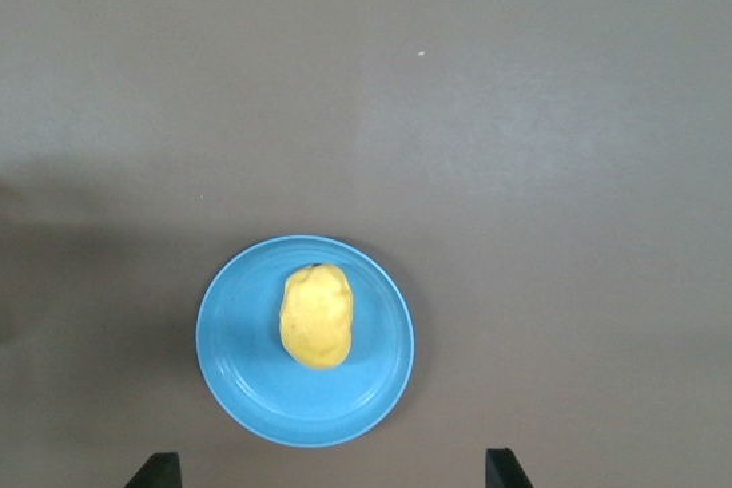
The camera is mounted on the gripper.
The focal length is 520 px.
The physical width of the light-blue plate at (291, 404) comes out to 19.7 centimetres.
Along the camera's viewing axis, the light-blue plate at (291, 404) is 48.8 centimetres out.
